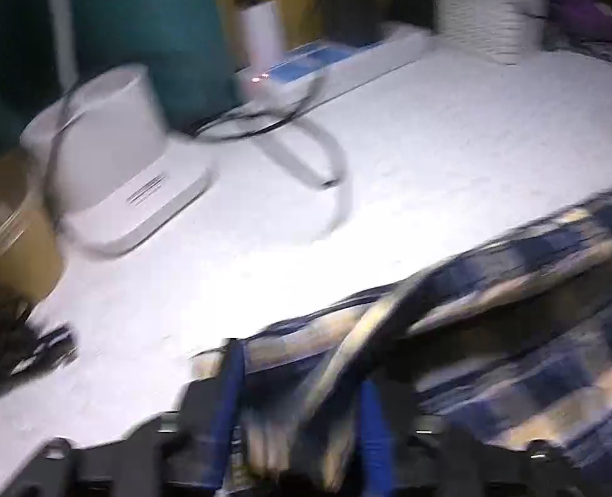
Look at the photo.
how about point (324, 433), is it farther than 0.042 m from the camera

Yes

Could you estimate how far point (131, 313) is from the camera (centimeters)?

17.4 cm

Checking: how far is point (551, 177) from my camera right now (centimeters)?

20.8 cm

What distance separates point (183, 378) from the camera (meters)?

0.149 m

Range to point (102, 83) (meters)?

0.205 m

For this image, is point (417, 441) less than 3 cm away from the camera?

No

